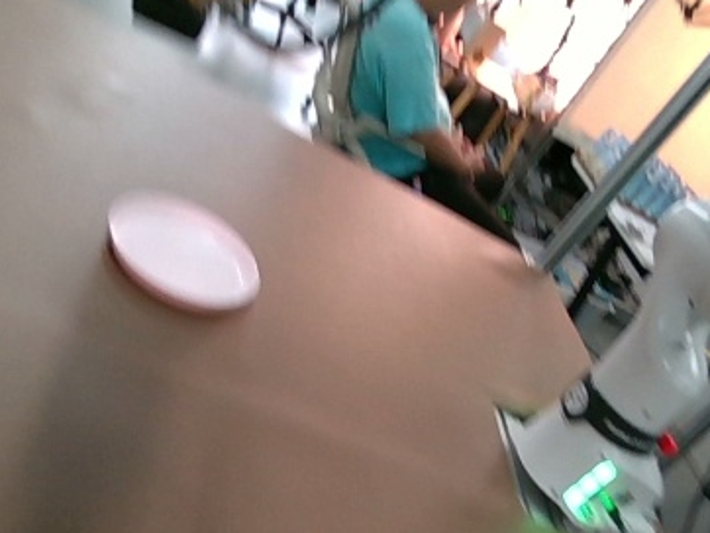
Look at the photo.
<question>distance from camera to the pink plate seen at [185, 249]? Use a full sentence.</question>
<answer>From the lens, the pink plate seen at [185, 249] is about 92.5 cm away.</answer>
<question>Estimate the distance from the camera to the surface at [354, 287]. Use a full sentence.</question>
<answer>In this image, the depth of the surface at [354, 287] is roughly 111.1 cm.</answer>
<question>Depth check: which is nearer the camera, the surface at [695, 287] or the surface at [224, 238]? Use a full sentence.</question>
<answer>Of the surface at [695, 287] and the surface at [224, 238], the shallower in depth is the surface at [695, 287].</answer>
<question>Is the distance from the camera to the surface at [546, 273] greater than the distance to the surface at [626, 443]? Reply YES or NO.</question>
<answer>YES</answer>
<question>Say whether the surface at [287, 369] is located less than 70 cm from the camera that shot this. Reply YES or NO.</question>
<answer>NO</answer>
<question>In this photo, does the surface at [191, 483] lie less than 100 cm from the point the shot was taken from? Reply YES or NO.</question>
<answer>YES</answer>
